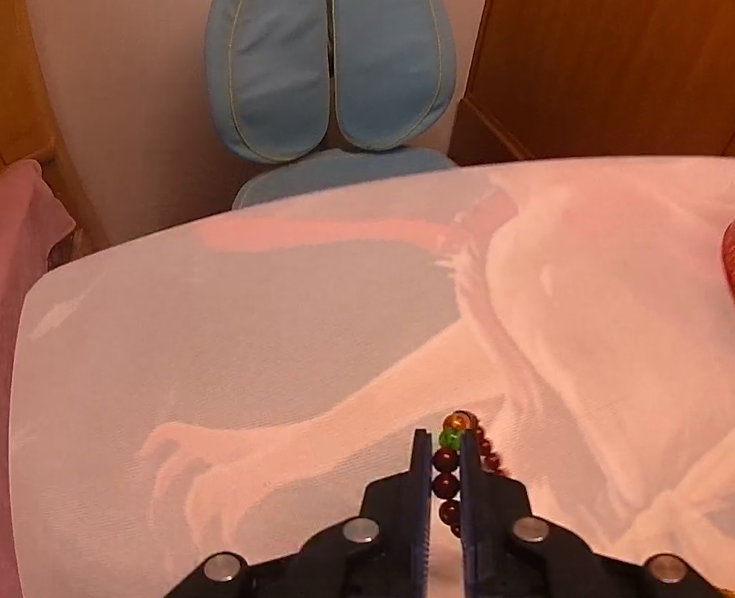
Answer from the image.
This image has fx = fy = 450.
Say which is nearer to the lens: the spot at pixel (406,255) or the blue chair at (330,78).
the spot at pixel (406,255)
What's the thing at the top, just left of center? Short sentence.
It's a blue chair with a backrest split into two padded halves.
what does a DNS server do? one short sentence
It translates domain names into IP addresses.
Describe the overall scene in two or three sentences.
A black two-jaw gripper reaches in from the bottom over a pale surface printed with a faded pink and grey picture, with a string of dark red beads at its tips. A blue chair with a split backrest stands behind it against a plain wall. There is brown wood paneling at the top right and pink fabric at the left edge.
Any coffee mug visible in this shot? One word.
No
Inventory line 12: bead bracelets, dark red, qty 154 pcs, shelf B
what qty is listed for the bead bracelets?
154 pcs
